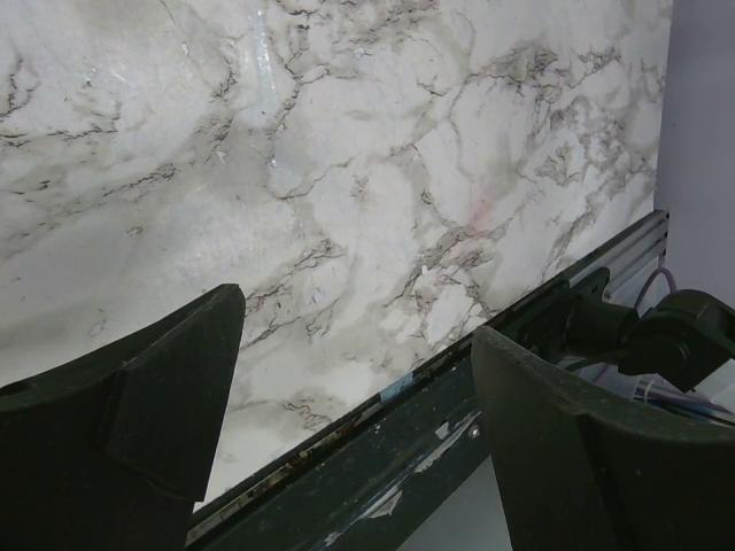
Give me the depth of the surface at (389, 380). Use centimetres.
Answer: 32.2 centimeters
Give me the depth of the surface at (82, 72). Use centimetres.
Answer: 16.8 centimeters
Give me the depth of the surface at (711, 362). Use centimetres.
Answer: 37.5 centimeters
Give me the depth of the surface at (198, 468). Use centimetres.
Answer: 11.4 centimeters
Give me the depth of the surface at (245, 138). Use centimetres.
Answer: 21.5 centimeters
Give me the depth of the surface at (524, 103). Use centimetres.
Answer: 37.0 centimeters
